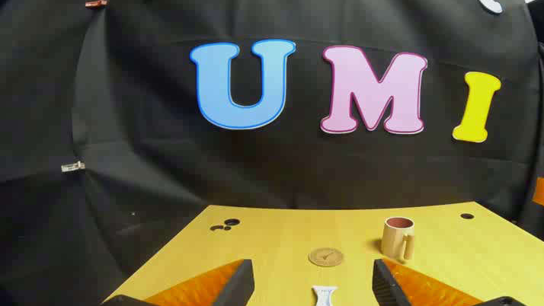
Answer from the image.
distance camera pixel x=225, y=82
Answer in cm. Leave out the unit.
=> 76.0
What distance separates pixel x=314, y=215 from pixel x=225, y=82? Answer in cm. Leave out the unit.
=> 58.5
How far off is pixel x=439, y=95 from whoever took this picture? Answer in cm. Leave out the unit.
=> 67.5
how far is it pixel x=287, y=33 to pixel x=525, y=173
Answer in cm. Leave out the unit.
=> 122.3
